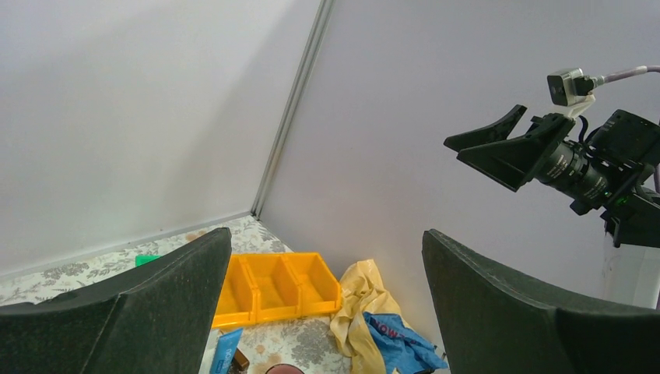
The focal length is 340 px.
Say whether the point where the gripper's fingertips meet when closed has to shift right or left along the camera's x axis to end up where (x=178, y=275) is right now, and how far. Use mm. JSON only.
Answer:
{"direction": "left", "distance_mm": 43}

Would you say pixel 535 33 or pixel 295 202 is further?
pixel 295 202

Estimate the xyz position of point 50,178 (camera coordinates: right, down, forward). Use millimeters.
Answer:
(-547, -23, 645)

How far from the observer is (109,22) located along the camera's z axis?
59.0cm

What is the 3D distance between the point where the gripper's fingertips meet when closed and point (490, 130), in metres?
0.430

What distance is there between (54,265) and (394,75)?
3.056 feet

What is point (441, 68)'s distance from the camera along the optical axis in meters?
0.849

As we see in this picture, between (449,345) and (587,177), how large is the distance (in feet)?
1.400

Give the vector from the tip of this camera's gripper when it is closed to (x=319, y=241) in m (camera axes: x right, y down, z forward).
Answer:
(-0.039, 0.153, 0.973)

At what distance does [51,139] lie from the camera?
614 mm

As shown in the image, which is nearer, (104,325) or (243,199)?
(104,325)

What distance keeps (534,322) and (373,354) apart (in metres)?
0.797

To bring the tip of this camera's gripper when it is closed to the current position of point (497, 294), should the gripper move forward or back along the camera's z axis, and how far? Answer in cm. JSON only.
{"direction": "back", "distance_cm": 6.6}

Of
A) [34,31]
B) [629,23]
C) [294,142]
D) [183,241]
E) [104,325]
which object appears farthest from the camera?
[294,142]

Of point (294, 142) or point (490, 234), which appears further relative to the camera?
point (294, 142)

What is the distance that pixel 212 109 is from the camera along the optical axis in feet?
2.833

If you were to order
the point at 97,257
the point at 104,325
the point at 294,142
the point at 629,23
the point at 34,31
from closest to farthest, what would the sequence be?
the point at 104,325 → the point at 34,31 → the point at 629,23 → the point at 97,257 → the point at 294,142

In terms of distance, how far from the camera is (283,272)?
89.3 cm

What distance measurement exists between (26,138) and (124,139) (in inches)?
6.42

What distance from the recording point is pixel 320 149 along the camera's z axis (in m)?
1.073

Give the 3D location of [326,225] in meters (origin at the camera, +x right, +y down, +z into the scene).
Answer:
(-0.017, 0.114, 1.099)

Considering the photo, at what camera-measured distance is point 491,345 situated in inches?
3.40

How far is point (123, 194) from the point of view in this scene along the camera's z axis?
0.787 m

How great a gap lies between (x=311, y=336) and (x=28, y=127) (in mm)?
714

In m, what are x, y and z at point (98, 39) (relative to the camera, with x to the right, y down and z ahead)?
(-0.417, -0.270, 0.591)

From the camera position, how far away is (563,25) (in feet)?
2.325

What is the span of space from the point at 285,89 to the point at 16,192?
27.39 inches
